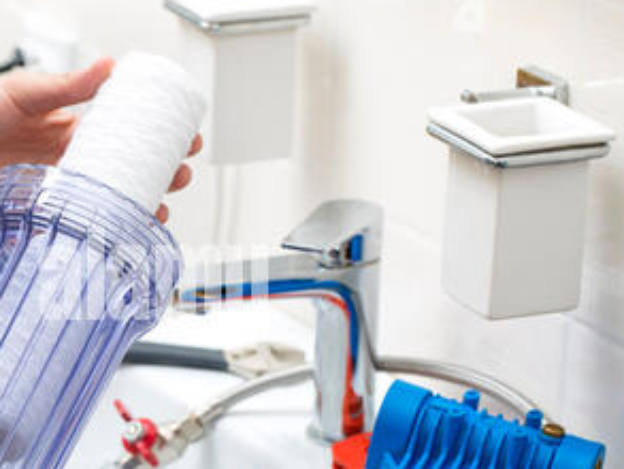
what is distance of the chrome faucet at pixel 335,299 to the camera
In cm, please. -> 130.8 centimetres
